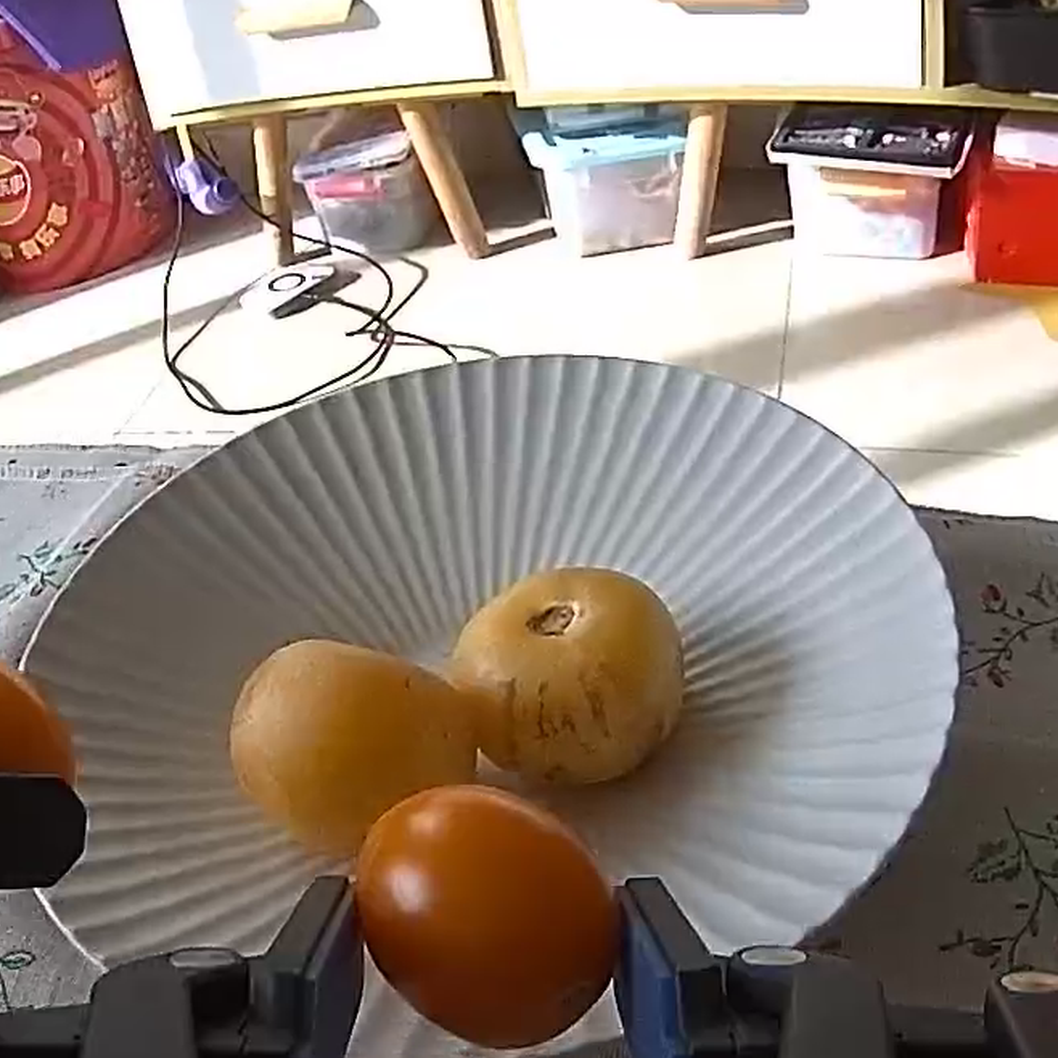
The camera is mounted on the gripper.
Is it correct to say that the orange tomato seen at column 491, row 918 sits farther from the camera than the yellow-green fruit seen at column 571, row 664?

No

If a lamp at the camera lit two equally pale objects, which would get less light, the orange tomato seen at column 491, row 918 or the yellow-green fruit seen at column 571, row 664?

The yellow-green fruit

